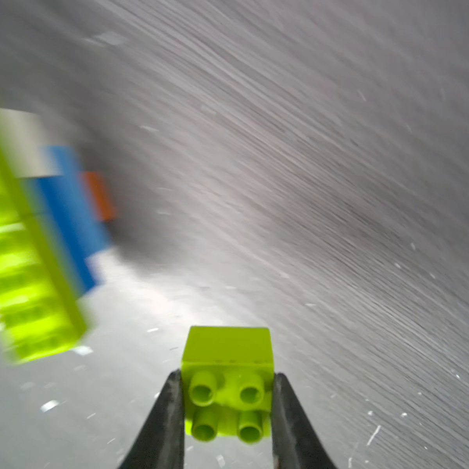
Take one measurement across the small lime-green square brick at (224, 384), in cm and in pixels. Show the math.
True size ≈ 2.9 cm
Opposite edges: (183, 383), (272, 386)
Size in the image = √((272 − 183)² + (386 − 383)²) = 89 px
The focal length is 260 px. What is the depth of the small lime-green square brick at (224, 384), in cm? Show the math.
Distance from the camera = focal length × true size ÷ size in the image = 260 × 2.9 ÷ 89 = 8.5 cm
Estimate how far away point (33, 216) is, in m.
0.123
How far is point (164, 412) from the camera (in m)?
0.074
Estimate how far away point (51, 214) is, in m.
0.133
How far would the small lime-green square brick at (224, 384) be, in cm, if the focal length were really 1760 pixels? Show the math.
Distance from the camera = focal length × true size ÷ size in the image = 1760 × 2.9 ÷ 89 = 57.3 cm
